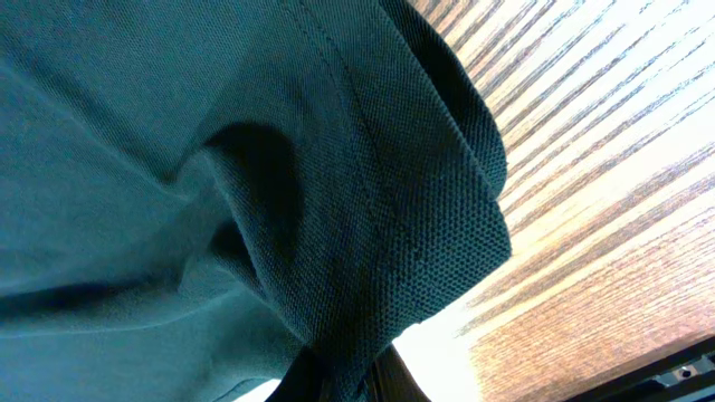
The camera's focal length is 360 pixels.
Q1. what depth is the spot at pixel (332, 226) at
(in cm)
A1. 8.7 cm

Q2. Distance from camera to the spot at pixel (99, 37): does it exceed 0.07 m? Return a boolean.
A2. true

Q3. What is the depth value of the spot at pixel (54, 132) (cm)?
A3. 13.3 cm

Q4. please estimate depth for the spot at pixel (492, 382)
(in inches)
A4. 8.1 in

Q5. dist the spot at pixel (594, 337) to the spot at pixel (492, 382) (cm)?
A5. 6.1 cm

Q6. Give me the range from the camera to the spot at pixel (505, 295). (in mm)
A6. 169 mm

